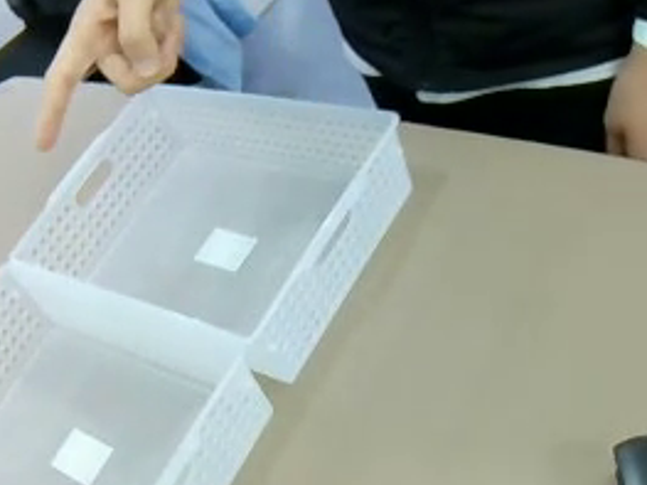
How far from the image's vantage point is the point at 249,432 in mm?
603

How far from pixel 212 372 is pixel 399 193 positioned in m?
0.20

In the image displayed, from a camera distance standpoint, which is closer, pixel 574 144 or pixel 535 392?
pixel 535 392

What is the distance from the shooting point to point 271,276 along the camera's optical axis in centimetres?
70.6

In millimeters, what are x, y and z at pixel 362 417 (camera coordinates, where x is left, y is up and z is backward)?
(-26, -117, -593)

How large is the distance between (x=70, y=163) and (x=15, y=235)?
97mm

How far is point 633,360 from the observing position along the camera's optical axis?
538mm

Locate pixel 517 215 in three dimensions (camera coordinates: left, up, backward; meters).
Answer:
(-0.143, 0.021, -0.650)

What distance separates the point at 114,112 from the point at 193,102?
0.20 meters

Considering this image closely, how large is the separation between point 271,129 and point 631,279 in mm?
330

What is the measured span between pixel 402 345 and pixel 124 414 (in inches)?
8.93

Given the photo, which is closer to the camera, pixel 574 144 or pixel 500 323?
pixel 500 323

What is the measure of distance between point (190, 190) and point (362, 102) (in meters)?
1.54

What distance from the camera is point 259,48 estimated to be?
265.1cm

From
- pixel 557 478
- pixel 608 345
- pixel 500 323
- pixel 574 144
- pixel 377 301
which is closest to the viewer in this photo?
pixel 557 478

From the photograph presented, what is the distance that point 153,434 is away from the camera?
0.65m

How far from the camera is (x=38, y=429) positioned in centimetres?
70.4

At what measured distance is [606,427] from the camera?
51.8cm

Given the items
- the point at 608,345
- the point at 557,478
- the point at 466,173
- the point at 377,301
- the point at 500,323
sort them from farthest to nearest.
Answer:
the point at 466,173
the point at 377,301
the point at 500,323
the point at 608,345
the point at 557,478

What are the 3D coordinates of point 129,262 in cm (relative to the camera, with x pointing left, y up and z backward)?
(17.4, -1.5, -79.0)

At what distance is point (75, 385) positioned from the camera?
0.72m

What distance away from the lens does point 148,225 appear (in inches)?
31.88

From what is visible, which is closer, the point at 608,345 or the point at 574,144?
the point at 608,345
